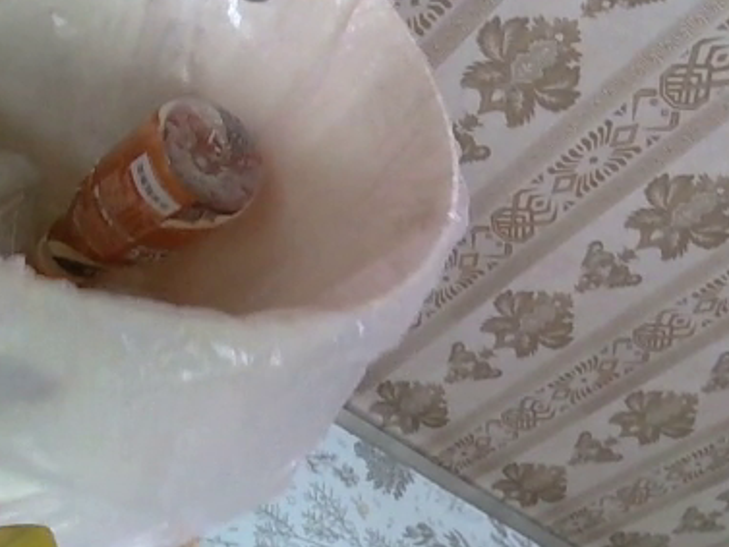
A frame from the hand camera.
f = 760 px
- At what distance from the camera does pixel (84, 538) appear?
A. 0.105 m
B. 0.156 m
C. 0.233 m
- C. 0.233 m
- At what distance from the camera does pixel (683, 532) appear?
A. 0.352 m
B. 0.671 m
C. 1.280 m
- B. 0.671 m
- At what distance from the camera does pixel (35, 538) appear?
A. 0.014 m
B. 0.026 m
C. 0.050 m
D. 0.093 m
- D. 0.093 m
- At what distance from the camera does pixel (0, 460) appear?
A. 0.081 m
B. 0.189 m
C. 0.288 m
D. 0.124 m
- B. 0.189 m
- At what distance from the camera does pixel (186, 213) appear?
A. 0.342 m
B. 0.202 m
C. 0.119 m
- A. 0.342 m
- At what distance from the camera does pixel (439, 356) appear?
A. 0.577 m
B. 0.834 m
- A. 0.577 m
